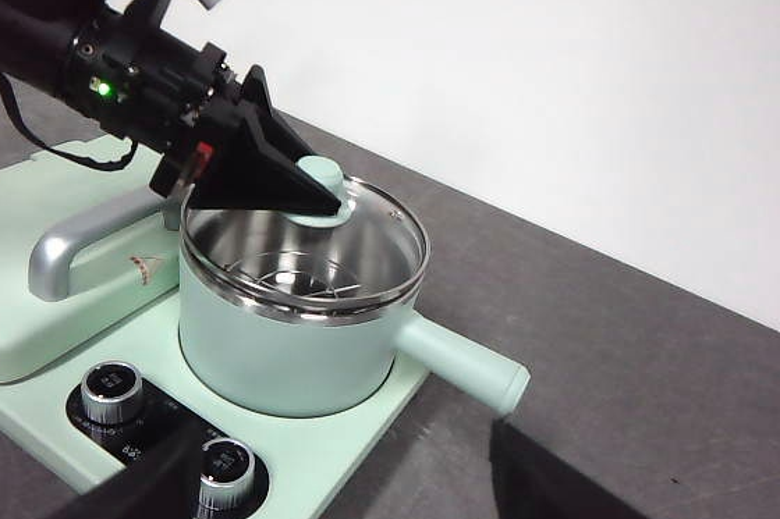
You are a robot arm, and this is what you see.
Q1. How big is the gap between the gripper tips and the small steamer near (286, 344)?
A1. 0.232 metres

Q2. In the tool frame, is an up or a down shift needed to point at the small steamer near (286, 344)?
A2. down

